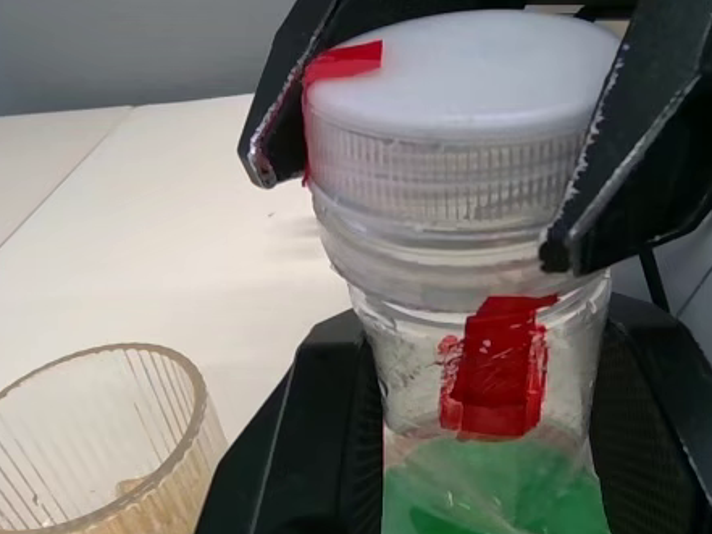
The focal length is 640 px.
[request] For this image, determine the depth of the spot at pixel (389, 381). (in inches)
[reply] ~3.1in
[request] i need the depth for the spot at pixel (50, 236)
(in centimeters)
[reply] ~47.7cm
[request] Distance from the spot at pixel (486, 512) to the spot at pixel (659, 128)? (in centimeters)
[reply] ~6.1cm
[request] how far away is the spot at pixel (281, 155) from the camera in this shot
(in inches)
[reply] ~3.1in
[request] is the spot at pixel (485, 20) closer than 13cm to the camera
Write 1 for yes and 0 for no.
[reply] 1
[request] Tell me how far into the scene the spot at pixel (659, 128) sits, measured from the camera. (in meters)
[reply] ~0.053m
